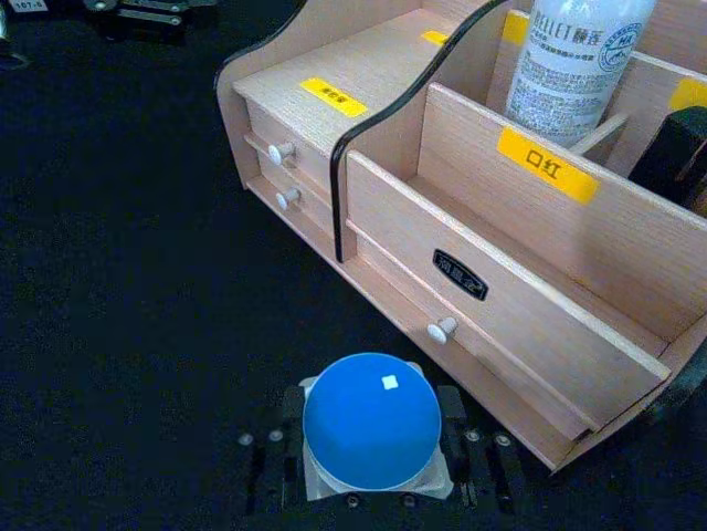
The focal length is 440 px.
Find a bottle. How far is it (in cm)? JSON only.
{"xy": [580, 41], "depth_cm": 16.8}
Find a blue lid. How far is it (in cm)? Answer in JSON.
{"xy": [371, 408], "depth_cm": 15.4}
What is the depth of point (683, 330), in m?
0.184
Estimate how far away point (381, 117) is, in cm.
21.9
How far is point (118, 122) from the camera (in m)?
0.392
